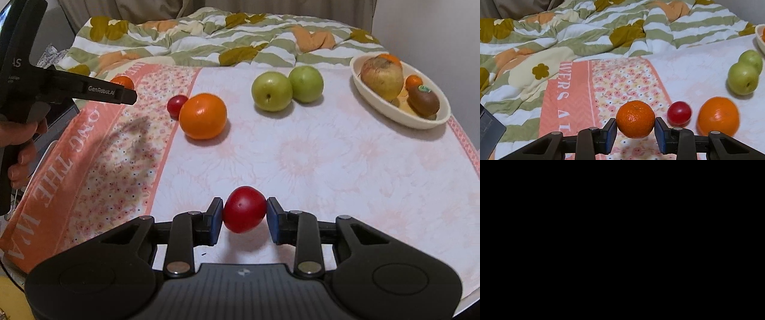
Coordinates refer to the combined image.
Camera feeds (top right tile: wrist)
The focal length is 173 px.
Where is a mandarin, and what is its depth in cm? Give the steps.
Pixel: (635, 119)
Opposite edges: (615, 119), (655, 119)
Size in the image = 655 - 615 = 40 px
Physical size ~ 3.3 cm
Depth = focal length * physical size / size in the image = 173 * 3.3 / 40 = 14.3 cm
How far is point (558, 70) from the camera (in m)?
0.591
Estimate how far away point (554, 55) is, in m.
0.608
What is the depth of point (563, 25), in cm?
76.4
